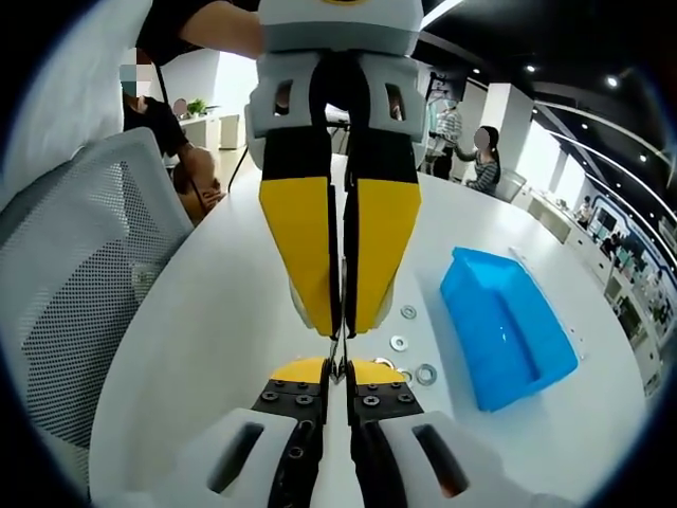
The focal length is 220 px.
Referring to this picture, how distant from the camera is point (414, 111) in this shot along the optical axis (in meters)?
0.072

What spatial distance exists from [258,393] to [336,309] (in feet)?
0.351

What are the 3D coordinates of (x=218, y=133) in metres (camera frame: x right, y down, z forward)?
(-1.924, -1.978, 2.762)

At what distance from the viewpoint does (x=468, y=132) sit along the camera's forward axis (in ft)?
11.081

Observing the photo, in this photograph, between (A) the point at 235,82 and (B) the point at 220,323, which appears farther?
(A) the point at 235,82

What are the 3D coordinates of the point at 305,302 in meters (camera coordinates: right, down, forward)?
(-0.010, 0.013, 0.064)

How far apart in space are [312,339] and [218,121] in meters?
3.780

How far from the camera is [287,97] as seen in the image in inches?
2.79

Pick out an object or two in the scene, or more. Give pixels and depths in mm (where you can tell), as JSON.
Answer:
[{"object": "container", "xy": [507, 323], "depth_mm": 206}, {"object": "mesh office chair", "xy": [74, 287]}, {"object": "thin metal tweezers", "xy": [336, 355]}]

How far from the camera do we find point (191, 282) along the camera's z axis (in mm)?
181

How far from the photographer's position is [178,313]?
151mm

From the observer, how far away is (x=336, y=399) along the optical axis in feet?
0.424

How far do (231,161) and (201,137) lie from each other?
0.635 metres

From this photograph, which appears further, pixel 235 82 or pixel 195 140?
pixel 235 82

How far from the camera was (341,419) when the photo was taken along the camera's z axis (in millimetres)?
118

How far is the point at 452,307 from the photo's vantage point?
0.207m

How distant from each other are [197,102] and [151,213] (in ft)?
12.489

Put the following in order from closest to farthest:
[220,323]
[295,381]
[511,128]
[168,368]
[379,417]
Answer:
[379,417] < [295,381] < [168,368] < [220,323] < [511,128]
